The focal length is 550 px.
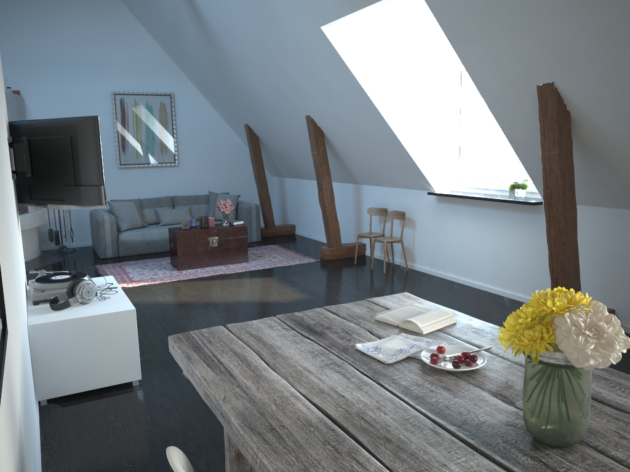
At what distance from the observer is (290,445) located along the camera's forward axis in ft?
4.26

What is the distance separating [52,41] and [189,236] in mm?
3974

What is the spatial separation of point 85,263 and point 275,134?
326 centimetres

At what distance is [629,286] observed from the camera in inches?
163

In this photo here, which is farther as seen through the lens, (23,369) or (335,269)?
(335,269)

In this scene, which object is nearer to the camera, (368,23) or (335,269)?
(368,23)

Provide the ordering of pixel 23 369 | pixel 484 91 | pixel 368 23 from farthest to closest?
pixel 368 23 > pixel 484 91 > pixel 23 369

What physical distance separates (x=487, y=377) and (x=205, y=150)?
8.34 meters

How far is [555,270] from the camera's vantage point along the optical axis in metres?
4.05

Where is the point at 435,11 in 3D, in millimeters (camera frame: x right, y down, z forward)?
(869, -1612, 3922)

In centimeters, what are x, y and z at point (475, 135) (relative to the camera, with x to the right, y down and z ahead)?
(568, -355, 1927)

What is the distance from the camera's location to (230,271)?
665 centimetres

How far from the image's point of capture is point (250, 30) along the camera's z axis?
618 cm

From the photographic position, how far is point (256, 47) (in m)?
6.39

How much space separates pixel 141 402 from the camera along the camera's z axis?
10.7ft

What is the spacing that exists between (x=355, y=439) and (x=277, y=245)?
23.0 feet

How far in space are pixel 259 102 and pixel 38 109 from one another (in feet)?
11.1

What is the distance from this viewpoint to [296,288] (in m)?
5.77

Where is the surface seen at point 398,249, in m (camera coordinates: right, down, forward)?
(1.04, 0.16, 6.75)

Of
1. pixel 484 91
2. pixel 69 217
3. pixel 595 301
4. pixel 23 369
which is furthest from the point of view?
pixel 69 217

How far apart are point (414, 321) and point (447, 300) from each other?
3256 mm

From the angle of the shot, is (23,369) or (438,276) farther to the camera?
(438,276)

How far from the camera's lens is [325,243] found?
27.5 feet
